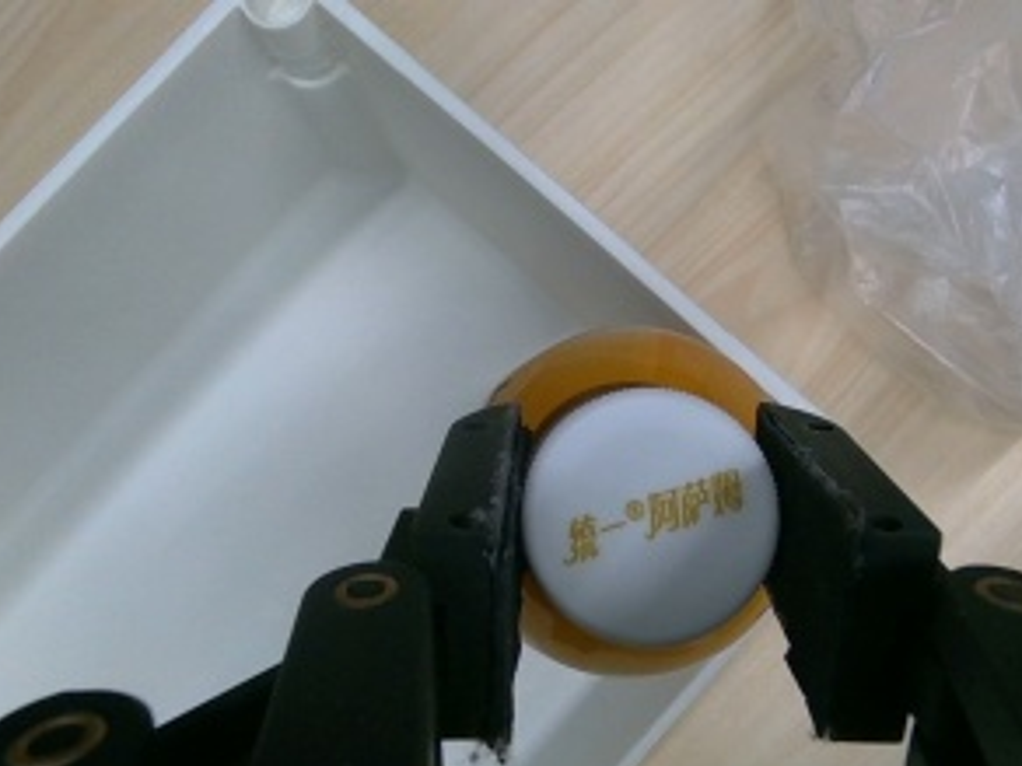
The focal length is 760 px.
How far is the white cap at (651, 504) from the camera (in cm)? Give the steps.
Physical size ≈ 3.0 cm
Edge pixels: (651, 389), (651, 645)
Apparent size = 645 − 389 = 256 px
Depth = focal length × physical size ÷ apparent size = 760 × 3.0 ÷ 256 = 8.9 cm
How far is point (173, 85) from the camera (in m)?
0.187
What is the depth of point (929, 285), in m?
0.222
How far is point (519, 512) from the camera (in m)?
0.091
